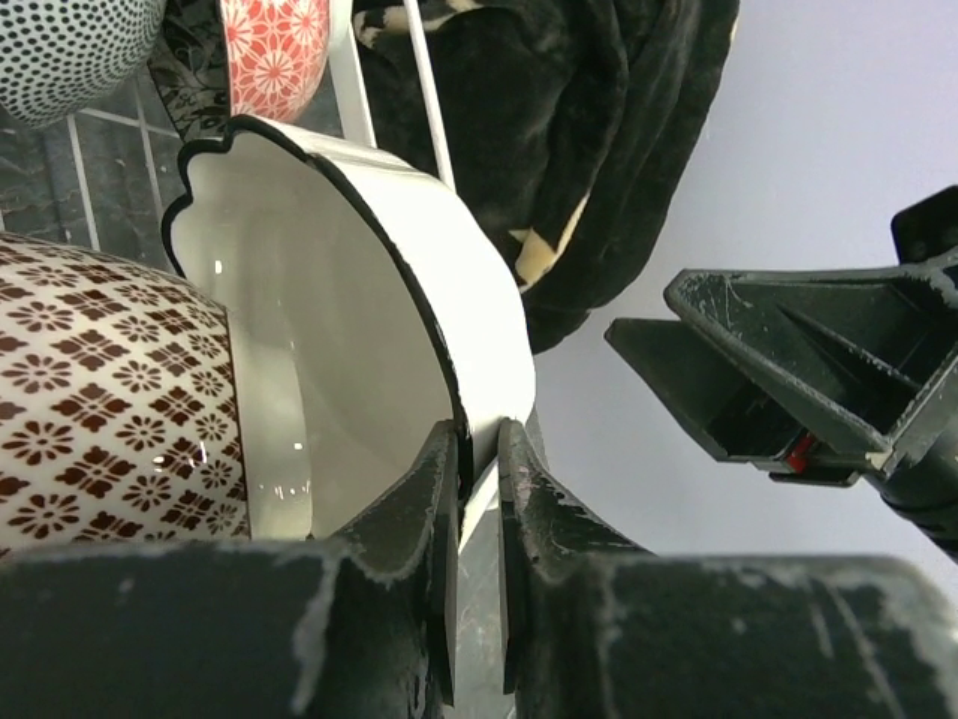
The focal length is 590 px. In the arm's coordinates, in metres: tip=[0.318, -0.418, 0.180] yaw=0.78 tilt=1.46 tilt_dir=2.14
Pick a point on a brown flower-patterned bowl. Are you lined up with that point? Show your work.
Brown flower-patterned bowl: at (90, 390)
Spot straight below the gripper: (308, 465)
Error right in the picture ≈ -0.074 m
Error up in the picture ≈ -0.008 m (as if seen from straight overhead; perspective puts the point's pixel above the landing spot)
Picture right, in the arm's axes = (cos(yaw), sin(yaw)) = (cos(0.78), sin(0.78)) = (0.711, 0.703)
Picture up, in the arm's axes = (-sin(yaw), cos(yaw)) = (-0.703, 0.711)
Move = error right × picture right + error up × picture up = -0.074 × (0.711, 0.703) + (-0.008) × (-0.703, 0.711) = (-0.047, -0.058) m
Target = tip + move = (0.318, -0.418) + (-0.047, -0.058) = (0.271, -0.476) m
Distance to move = √((-0.047)² + (-0.058)²) = 0.075 m
Lined up (within 0.02 m)? 0.075 ≥ 0.02, so no
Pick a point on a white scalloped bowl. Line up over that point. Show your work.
White scalloped bowl: at (346, 300)
Spot straight below the gripper: (308, 465)
Error right in the picture ≈ -0.017 m (as if seen from straight overhead; perspective puts the point's pixel right of the landing spot)
Error up in the picture ≈ 0.041 m
Picture right, in the arm's axes = (cos(yaw), sin(yaw)) = (cos(0.78), sin(0.78)) = (0.711, 0.703)
Picture up, in the arm's axes = (-sin(yaw), cos(yaw)) = (-0.703, 0.711)
Move = error right × picture right + error up × picture up = -0.017 × (0.711, 0.703) + 0.041 × (-0.703, 0.711) = (-0.041, 0.017) m
Target = tip + move = (0.318, -0.418) + (-0.041, 0.017) = (0.277, -0.401) m
Distance to move = √((-0.041)² + 0.017²) = 0.044 m
Lined up already (within 0.02 m)? 0.044 ≥ 0.02, so no
